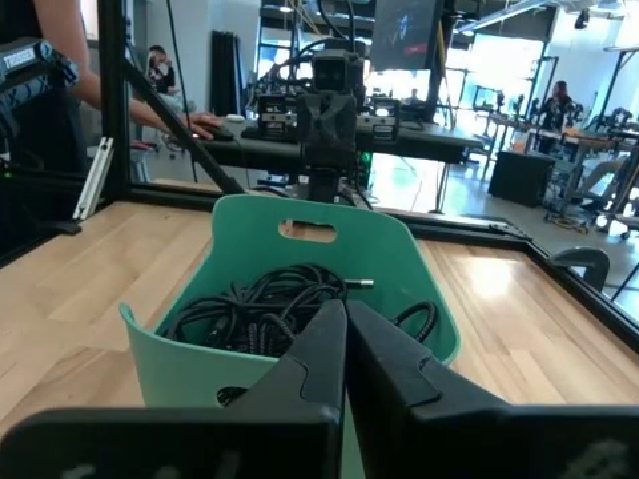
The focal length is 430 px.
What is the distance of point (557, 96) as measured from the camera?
4.493m

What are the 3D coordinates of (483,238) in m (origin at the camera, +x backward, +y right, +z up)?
(-0.758, 0.286, 0.001)

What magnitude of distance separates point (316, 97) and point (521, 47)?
4984 mm

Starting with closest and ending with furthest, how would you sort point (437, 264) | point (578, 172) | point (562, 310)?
point (562, 310)
point (437, 264)
point (578, 172)

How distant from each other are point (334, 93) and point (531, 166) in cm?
465.9

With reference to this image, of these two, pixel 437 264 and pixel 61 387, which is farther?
pixel 437 264

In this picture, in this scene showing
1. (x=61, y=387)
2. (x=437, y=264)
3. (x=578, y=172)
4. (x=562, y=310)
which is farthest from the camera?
(x=578, y=172)

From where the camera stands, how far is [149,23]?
4300 mm

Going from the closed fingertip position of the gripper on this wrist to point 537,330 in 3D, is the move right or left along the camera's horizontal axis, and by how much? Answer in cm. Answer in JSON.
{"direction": "right", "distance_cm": 24.0}

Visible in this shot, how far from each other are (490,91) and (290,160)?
177.54 inches

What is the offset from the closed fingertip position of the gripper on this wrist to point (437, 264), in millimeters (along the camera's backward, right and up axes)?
(-532, 166, -18)

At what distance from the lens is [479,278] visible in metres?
0.615

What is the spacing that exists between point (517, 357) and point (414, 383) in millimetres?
429

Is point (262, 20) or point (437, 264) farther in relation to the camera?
point (262, 20)

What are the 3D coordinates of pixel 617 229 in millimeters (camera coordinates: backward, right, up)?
(-4187, 2860, 96)

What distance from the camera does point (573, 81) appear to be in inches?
181.82

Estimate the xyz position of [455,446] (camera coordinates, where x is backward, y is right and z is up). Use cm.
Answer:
(-4.8, 1.5, -2.3)

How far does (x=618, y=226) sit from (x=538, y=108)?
4.761 ft

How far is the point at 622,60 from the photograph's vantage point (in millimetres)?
4261

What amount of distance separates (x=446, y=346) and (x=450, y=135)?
101.8cm

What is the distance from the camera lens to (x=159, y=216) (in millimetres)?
677

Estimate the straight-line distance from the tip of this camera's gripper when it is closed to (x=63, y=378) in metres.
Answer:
0.308

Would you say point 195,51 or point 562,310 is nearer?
point 562,310

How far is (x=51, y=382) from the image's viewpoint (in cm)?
31.6

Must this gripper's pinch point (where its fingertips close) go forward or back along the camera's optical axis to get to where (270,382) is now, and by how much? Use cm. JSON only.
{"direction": "back", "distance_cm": 4.5}

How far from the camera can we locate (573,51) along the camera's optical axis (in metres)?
4.592

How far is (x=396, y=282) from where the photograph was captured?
407 mm
